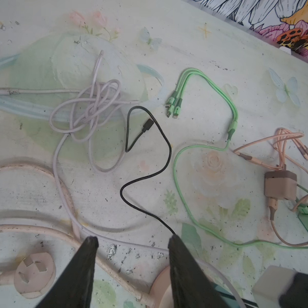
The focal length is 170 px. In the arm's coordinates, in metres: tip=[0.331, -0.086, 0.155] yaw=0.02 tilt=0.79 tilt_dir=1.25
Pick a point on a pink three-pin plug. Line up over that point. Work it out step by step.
Pink three-pin plug: pixel (34, 274)
Going straight down, the gripper lands at: (97, 220)
Gap right in the image ≈ -0.063 m
Gap up in the image ≈ -0.044 m
Image right, in the arm's axes = (cos(yaw), sin(yaw)) = (cos(0.02), sin(0.02)) = (1.000, 0.020)
Image up, in the arm's axes = (-sin(yaw), cos(yaw)) = (-0.020, 1.000)
Move = gap right × image right + gap up × image up = -0.063 × (1.000, 0.020) + (-0.044) × (-0.020, 1.000) = (-0.062, -0.045) m
Goal = tip + move = (0.331, -0.086) + (-0.062, -0.045) = (0.269, -0.131) m
Distance to move = √((-0.062)² + (-0.045)²) = 0.077 m
Already lined up (within 0.02 m)? 0.077 ≥ 0.02, so no
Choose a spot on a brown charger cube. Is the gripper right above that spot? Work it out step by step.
Brown charger cube: pixel (279, 183)
Going straight down, the gripper lands at: (97, 220)
Gap right in the image ≈ 0.318 m
Gap up in the image ≈ 0.046 m
Image right, in the arm's axes = (cos(yaw), sin(yaw)) = (cos(0.02), sin(0.02)) = (1.000, 0.020)
Image up, in the arm's axes = (-sin(yaw), cos(yaw)) = (-0.020, 1.000)
Move = gap right × image right + gap up × image up = 0.318 × (1.000, 0.020) + 0.046 × (-0.020, 1.000) = (0.317, 0.052) m
Goal = tip + move = (0.331, -0.086) + (0.317, 0.052) = (0.648, -0.034) m
Distance to move = √(0.317² + 0.052²) = 0.321 m
Lined up (within 0.02 m)? 0.321 ≥ 0.02, so no
